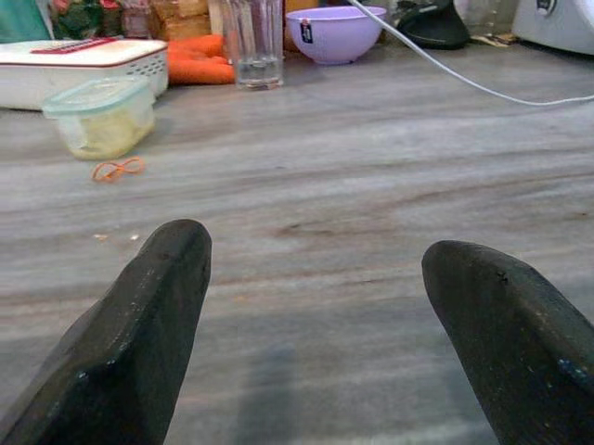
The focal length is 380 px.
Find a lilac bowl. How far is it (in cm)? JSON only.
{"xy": [337, 34], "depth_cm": 48.1}
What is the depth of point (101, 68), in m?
0.353
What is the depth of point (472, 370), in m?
0.081
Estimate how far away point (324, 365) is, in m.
0.134
